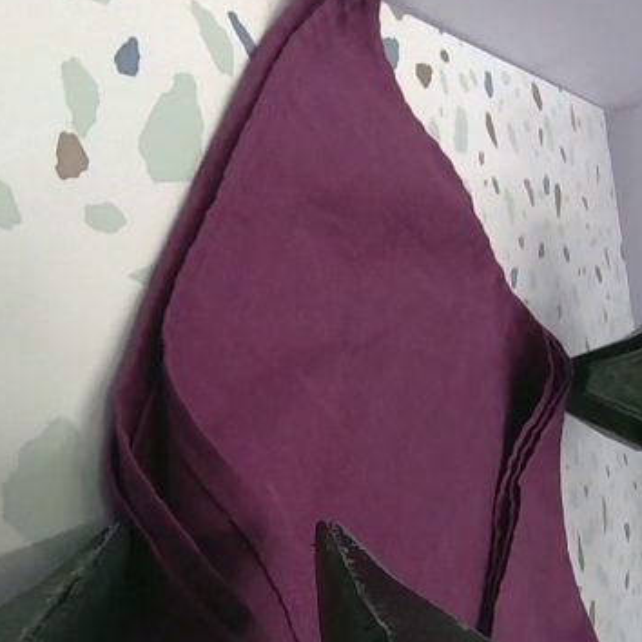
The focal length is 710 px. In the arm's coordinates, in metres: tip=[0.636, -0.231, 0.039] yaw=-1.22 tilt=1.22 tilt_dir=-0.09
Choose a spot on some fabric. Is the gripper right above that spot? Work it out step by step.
Fabric: at (338, 363)
Where the gripper would land: (181, 532)
Gap right in the image ≈ 0.077 m
Gap up in the image ≈ 0.055 m
Image right, in the arm's axes = (cos(yaw), sin(yaw)) = (cos(-1.22), sin(-1.22)) = (0.344, -0.939)
Image up, in the arm's axes = (-sin(yaw), cos(yaw)) = (0.939, 0.344)
Move = gap right × image right + gap up × image up = 0.077 × (0.344, -0.939) + 0.055 × (0.939, 0.344) = (0.078, -0.053) m
Target = tip + move = (0.636, -0.231) + (0.078, -0.053) = (0.714, -0.284) m
Length of the move = √(0.078² + (-0.053)²) = 0.094 m
Lined up (within 0.02 m)? 0.094 ≥ 0.02, so no
